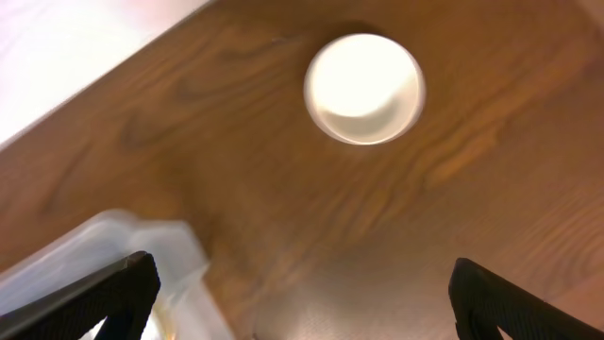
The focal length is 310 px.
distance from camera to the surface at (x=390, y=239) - 14.1in
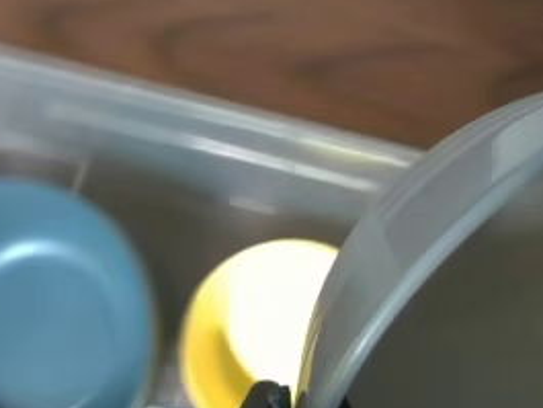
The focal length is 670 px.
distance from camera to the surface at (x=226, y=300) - 15.8in
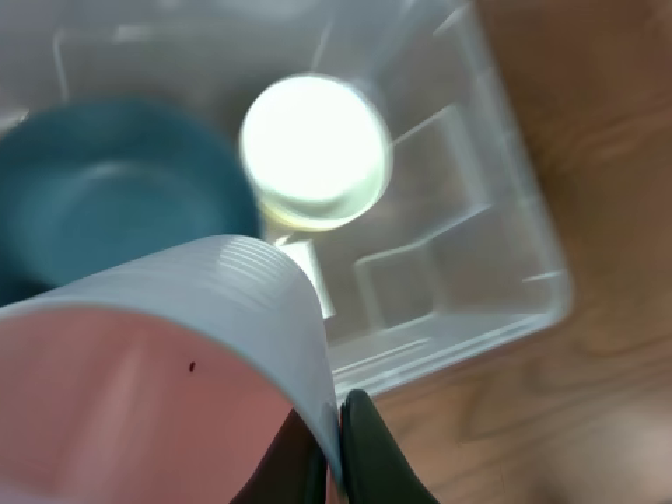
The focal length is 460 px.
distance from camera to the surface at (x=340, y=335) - 15.6in
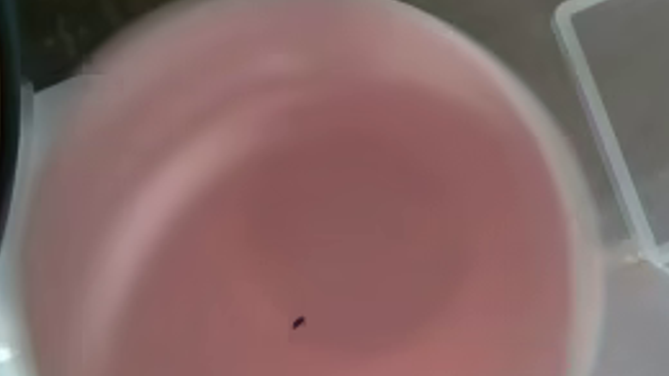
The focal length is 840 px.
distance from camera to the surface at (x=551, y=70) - 8.0in
